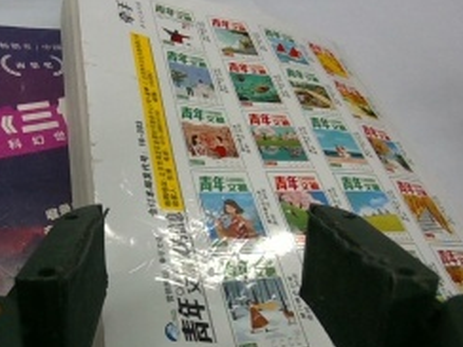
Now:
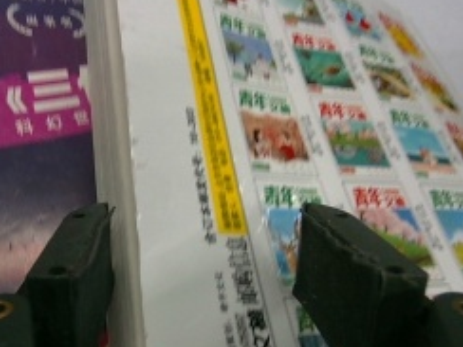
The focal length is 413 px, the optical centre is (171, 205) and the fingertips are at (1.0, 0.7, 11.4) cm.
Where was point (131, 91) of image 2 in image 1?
[91, 109]
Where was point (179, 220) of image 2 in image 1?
[127, 198]
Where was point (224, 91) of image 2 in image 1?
[169, 108]
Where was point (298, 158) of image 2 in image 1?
[229, 155]
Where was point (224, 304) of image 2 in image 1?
[163, 258]
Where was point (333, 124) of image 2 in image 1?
[260, 129]
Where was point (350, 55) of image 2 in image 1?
[278, 77]
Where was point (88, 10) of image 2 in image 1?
[65, 55]
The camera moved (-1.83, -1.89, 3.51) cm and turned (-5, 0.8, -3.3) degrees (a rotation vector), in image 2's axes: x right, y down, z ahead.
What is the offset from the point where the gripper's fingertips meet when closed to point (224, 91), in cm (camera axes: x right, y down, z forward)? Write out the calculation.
In image 1: (169, 108)
Lens distortion: small
Without the rotation = (169, 108) rotated by (5, -0.8, 3.3) degrees = (170, 69)
Shift in x = 170 - 224 = -54 px
Pixels from centre = 170 - 171 = -1 px
Depth = (focal length * move right - pixels from centre * move ahead) / shift = (413 * (-1.83) - (-1) * 3.51) / (-54) = (-755.79 - (-3.51)) / (-54) = -752.28 / (-54) = 13.9 cm
Right of the camera = (x - centre x) * depth / focal length = (224 - 171) * 13.9 / 413 = 1.8 cm
Down from the camera = (y - centre y) * depth / focal length = (91 - 205) * 13.9 / 413 = -3.8 cm
From the fingertips = (right, down, depth) - fingertips = (1.8, -3.8, 13.9) - (1.0, 0.7, 11.4) = (0.8, -4.5, 2.5) cm
Between the fingers? no
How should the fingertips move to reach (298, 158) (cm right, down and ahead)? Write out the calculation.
In image 1: (229, 155)
Lens distortion: small
Without the rotation = (229, 155) rotated by (5, -0.8, 3.3) degrees = (228, 121)
Shift in x = 228 - 298 = -70 px
Pixels from centre = 228 - 171 = 57 px
Depth = (focal length * move right - pixels from centre * move ahead) / shift = (413 * (-1.83) - 57 * 3.51) / (-70) = (-755.79 - 200.07) / (-70) = -955.86 / (-70) = 13.7 cm
Right of the camera = (x - centre x) * depth / focal length = (298 - 171) * 13.7 / 413 = 4.2 cm
Down from the camera = (y - centre y) * depth / focal length = (158 - 205) * 13.7 / 413 = -1.6 cm
From the fingertips = (right, down, depth) - fingertips = (4.2, -1.6, 13.7) - (1.0, 0.7, 11.4) = (3.2, -2.3, 2.3) cm
Between the fingers? no
